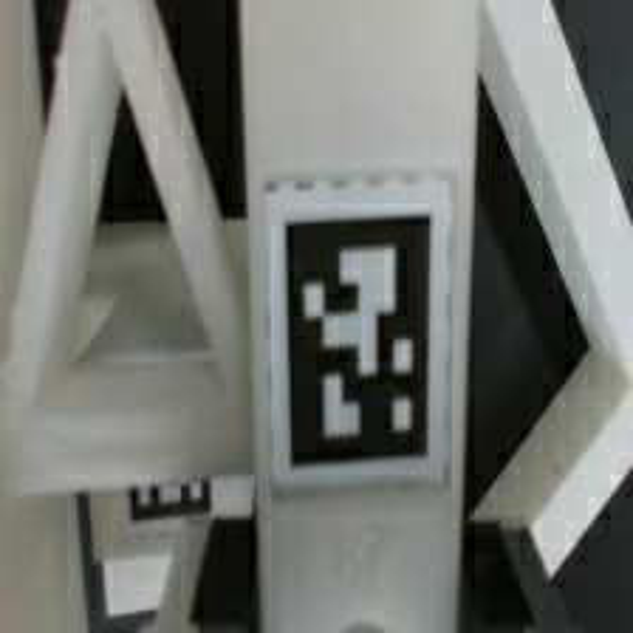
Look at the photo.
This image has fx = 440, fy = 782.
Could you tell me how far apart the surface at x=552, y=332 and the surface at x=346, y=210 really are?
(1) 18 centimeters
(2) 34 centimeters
(1) 18 centimeters
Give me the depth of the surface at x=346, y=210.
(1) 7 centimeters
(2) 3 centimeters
(1) 7 centimeters
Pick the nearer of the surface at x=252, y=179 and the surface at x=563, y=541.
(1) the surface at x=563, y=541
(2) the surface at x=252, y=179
(2) the surface at x=252, y=179
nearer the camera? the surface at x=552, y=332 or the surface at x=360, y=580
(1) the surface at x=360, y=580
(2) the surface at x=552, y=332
(1) the surface at x=360, y=580
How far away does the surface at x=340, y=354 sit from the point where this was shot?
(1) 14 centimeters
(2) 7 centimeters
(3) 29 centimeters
(2) 7 centimeters
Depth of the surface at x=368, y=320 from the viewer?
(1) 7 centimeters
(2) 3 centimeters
(1) 7 centimeters
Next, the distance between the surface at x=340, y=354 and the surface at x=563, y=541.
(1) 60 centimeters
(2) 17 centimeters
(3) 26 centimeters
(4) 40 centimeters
(2) 17 centimeters
